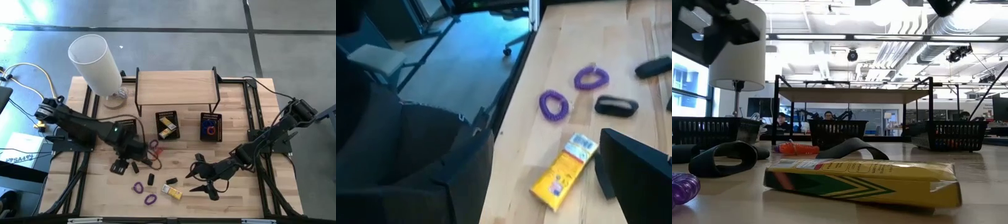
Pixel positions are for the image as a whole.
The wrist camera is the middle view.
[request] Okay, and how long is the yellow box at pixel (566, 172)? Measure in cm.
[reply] 9.6 centimeters.
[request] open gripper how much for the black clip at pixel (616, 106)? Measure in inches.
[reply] 1.0 inches.
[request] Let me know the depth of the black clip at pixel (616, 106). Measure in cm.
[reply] 31.6 centimeters.
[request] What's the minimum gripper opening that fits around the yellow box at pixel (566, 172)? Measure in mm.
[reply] 33 millimeters.
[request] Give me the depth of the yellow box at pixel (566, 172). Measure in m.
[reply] 0.267 meters.
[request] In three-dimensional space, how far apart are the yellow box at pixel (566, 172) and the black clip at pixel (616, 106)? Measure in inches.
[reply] 4.6 inches.
